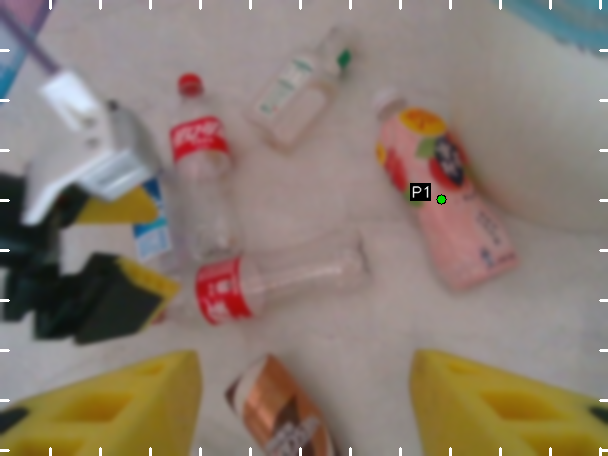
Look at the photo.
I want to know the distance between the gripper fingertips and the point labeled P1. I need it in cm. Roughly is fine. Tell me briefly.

Looks like 26 centimetres.

